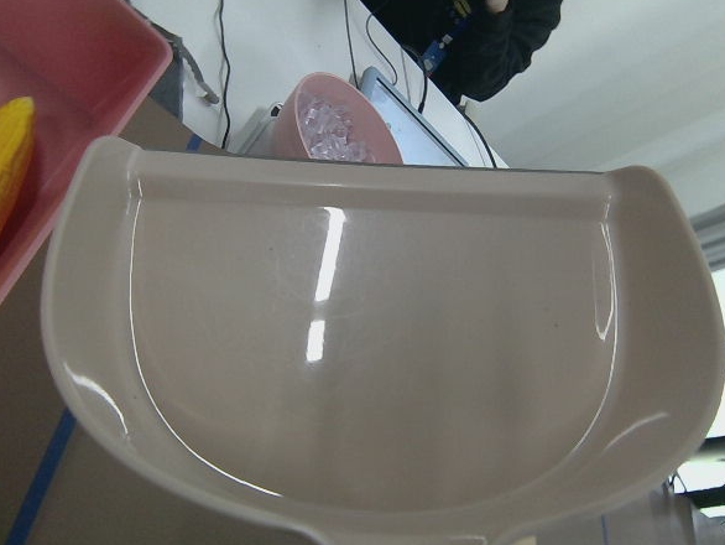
Q1. How far away from the viewer does the point at (431,110) sit in inches?
A1. It's 47.0 inches away.

Q2. From where the camera is, is the point at (547,413) the more distant one compared to the point at (381,45)? (Y/N)
A2. N

Q3. Check whether the point at (21,157) lies at a greater depth than the point at (64,280). (Y/N)
A3. Y

Q4. What's the 3D distance the point at (705,335) to the point at (547,413) in inches?
A4. Close to 2.6 inches.

Q5. If I'm looking through this camera, how far away is the point at (705,335) in inches?
A5. 8.6 inches or so.

Q6. Camera-to-point at (316,269) range in inches?
A6. Roughly 9.7 inches.

